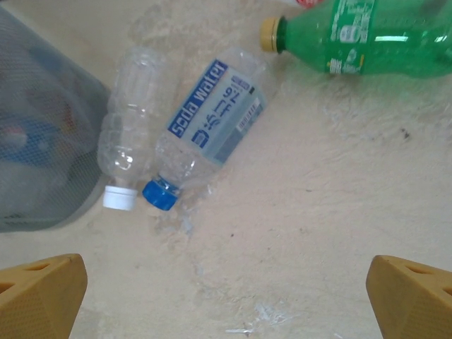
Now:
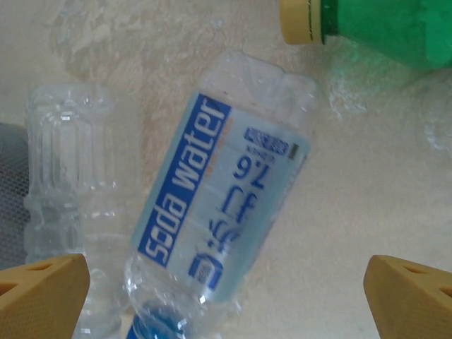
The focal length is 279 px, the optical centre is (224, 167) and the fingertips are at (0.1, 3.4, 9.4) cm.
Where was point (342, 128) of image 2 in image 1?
[284, 100]
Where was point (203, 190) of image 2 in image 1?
[207, 101]
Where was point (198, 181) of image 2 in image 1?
[206, 96]
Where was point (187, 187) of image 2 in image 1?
[200, 99]
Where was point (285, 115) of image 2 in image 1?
[251, 73]
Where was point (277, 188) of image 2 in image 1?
[241, 106]
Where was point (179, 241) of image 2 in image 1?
[190, 124]
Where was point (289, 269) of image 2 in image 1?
[242, 171]
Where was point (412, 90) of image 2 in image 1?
[320, 86]
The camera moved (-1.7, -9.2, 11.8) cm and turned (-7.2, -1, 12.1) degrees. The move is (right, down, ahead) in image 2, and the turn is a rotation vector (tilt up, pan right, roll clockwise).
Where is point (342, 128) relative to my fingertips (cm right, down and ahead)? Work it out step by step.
In image 1: (284, 100)
Lens distortion: small
With the camera's turn undone = (284, 100) rotated by (7.2, 1, -12.1) degrees = (272, 49)
Parallax in y = 49 - 128 = -79 px
Pixels from centre = 49 - 167 = -118 px
Depth = (focal length * move down - pixels from centre * move ahead) / parallax = (279 * (-9.2) - (-118) * 11.8) / (-79) = (-2566.8 - (-1392.4)) / (-79) = -1174.4 / (-79) = 14.9 cm
Right of the camera = (x - centre x) * depth / focal length = (342 - 224) * 14.9 / 279 = 6.3 cm
Down from the camera = (y - centre y) * depth / focal length = (128 - 167) * 14.9 / 279 = -2.1 cm
From the fingertips = (right, down, depth) - fingertips = (6.3, -2.1, 14.9) - (0.1, 3.4, 9.4) = (6.2, -5.5, 5.5) cm
Between the fingers? no
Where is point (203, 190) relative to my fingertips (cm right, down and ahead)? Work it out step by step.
In image 1: (207, 101)
Lens distortion: small
With the camera's turn undone = (207, 101) rotated by (7.2, 1, -12.1) degrees = (194, 68)
Parallax in y = 68 - 190 = -122 px
Pixels from centre = 68 - 167 = -99 px
Depth = (focal length * move down - pixels from centre * move ahead) / parallax = (279 * (-9.2) - (-99) * 11.8) / (-122) = (-2566.8 - (-1168.2)) / (-122) = -1398.6 / (-122) = 11.5 cm
Right of the camera = (x - centre x) * depth / focal length = (203 - 224) * 11.5 / 279 = -0.9 cm
Down from the camera = (y - centre y) * depth / focal length = (190 - 167) * 11.5 / 279 = 0.9 cm
From the fingertips = (right, down, depth) - fingertips = (-0.9, 0.9, 11.5) - (0.1, 3.4, 9.4) = (-1.0, -2.5, 2.1) cm
Between the fingers? no
